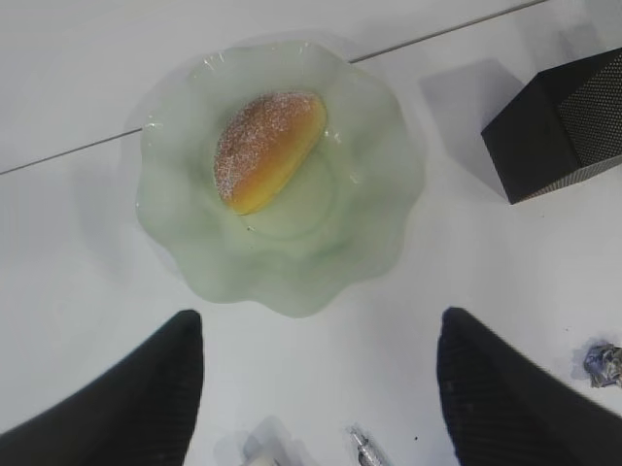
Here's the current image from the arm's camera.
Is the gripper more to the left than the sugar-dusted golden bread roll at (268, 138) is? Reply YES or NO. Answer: NO.
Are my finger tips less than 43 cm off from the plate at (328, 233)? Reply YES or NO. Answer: YES.
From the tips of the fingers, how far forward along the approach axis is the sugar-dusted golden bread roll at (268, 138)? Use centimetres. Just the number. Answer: 25.5
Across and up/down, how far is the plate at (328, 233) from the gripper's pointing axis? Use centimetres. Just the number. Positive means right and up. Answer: [1.1, -8.8]
